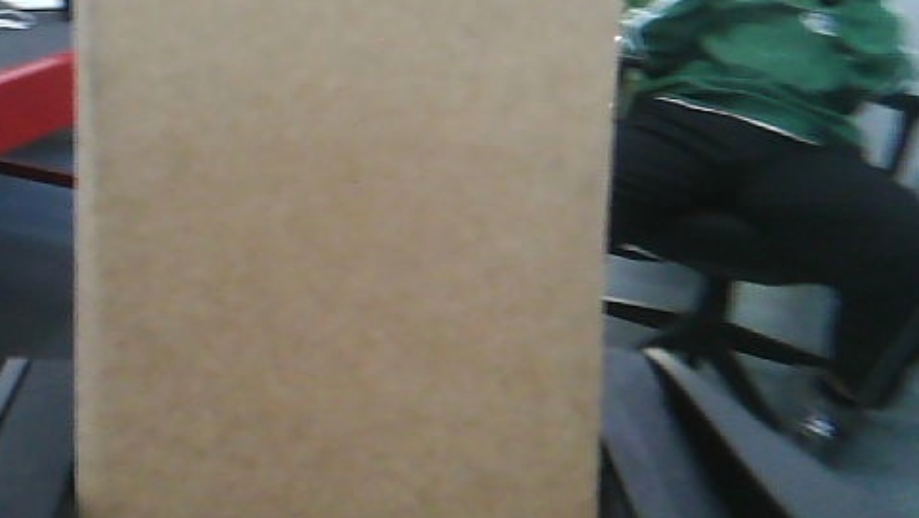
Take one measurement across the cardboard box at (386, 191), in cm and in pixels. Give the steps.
Actual size: about 4.8 cm
Edge pixels: (77, 191), (606, 191)
Size in the image = 606 - 77 = 529 px
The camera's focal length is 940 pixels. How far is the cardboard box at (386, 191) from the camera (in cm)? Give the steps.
Distance from the camera = focal length * actual size / size in the image = 940 * 4.8 / 529 = 8.5 cm
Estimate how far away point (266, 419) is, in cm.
9.2
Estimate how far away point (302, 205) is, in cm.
9.0
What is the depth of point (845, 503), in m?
0.088
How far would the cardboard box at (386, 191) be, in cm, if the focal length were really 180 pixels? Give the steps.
Distance from the camera = focal length * actual size / size in the image = 180 * 4.8 / 529 = 1.6 cm
